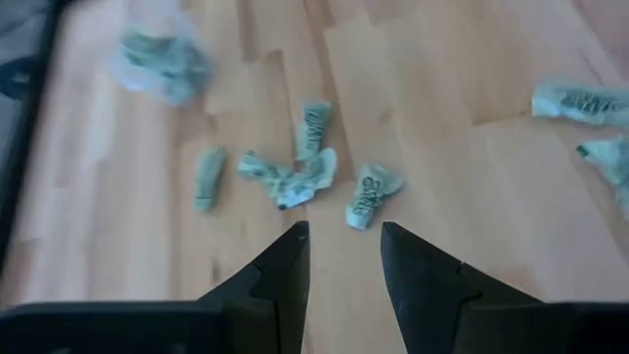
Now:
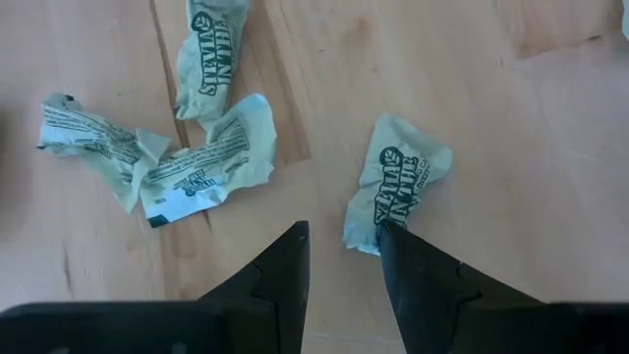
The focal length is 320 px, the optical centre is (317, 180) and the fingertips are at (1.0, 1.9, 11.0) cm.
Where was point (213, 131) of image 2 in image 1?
[310, 164]
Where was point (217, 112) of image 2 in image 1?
[312, 156]
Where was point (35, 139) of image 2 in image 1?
[237, 168]
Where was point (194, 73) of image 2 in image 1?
[303, 139]
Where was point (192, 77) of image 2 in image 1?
[302, 141]
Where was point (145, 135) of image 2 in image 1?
[280, 167]
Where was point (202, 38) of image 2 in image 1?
[309, 124]
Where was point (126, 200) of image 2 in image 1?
[270, 195]
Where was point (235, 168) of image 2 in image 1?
[317, 181]
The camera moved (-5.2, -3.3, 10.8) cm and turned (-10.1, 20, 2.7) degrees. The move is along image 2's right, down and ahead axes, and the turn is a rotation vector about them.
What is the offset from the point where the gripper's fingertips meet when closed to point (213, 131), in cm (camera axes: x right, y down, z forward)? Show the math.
In image 1: (310, 164)
Lens distortion: small
Without the rotation = (310, 164) rotated by (10.1, -20, -2.7) degrees = (188, 106)
Parallax in x = 188 - 213 = -25 px
Pixels from centre = 188 - 317 = -129 px
Depth = (focal length * move right - pixels from centre * move ahead) / parallax = (320 * (-5.2) - (-129) * 10.8) / (-25) = (-1664 - (-1393.2)) / (-25) = -270.8 / (-25) = 10.8 cm
Right of the camera = (x - centre x) * depth / focal length = (213 - 317) * 10.8 / 320 = -3.5 cm
Down from the camera = (y - centre y) * depth / focal length = (131 - 180) * 10.8 / 320 = -1.7 cm
From the fingertips = (right, down, depth) - fingertips = (-3.5, -1.7, 10.8) - (1.0, 1.9, 11.0) = (-4.5, -3.6, -0.2) cm
If I closed now, would that point be between the fingertips? no
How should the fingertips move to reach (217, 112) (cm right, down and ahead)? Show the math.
In image 1: (312, 156)
Lens distortion: small
Without the rotation = (312, 156) rotated by (10.1, -20, -2.7) degrees = (190, 97)
Parallax in x = 190 - 217 = -27 px
Pixels from centre = 190 - 317 = -127 px
Depth = (focal length * move right - pixels from centre * move ahead) / parallax = (320 * (-5.2) - (-127) * 10.8) / (-27) = (-1664 - (-1371.6)) / (-27) = -292.4 / (-27) = 10.8 cm
Right of the camera = (x - centre x) * depth / focal length = (217 - 317) * 10.8 / 320 = -3.4 cm
Down from the camera = (y - centre y) * depth / focal length = (112 - 180) * 10.8 / 320 = -2.3 cm
From the fingertips = (right, down, depth) - fingertips = (-3.4, -2.3, 10.8) - (1.0, 1.9, 11.0) = (-4.4, -4.2, -0.2) cm
If I closed now, would that point be between the fingertips? no
